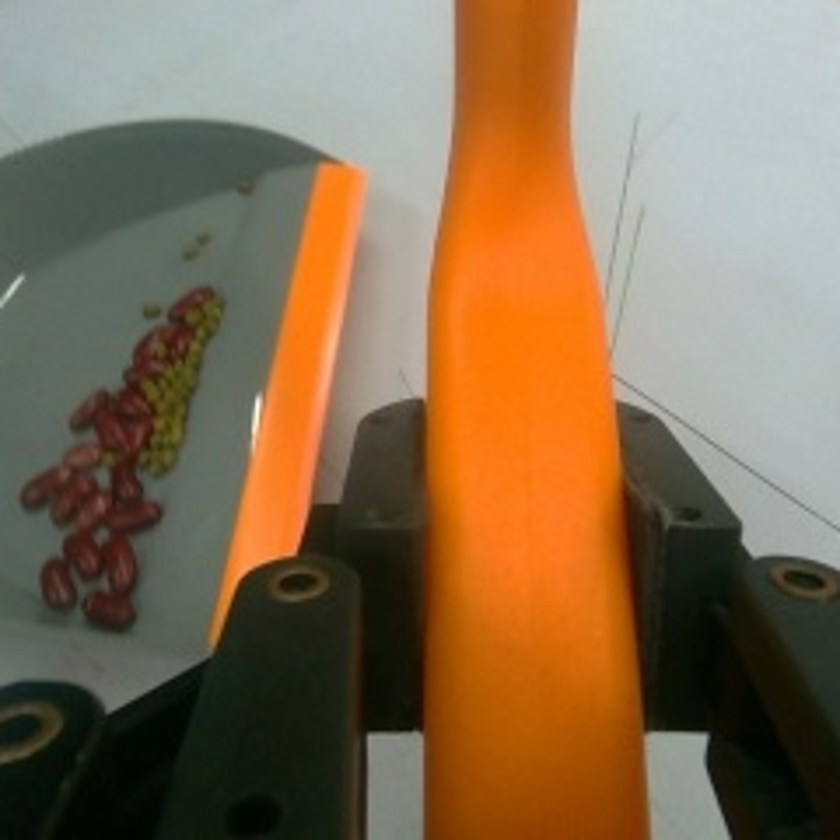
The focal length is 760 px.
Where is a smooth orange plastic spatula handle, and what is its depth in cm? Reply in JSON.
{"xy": [533, 712], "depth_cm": 7.4}
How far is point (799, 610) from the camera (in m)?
0.066
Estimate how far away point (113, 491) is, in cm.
23.3
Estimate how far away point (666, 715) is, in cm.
7.9
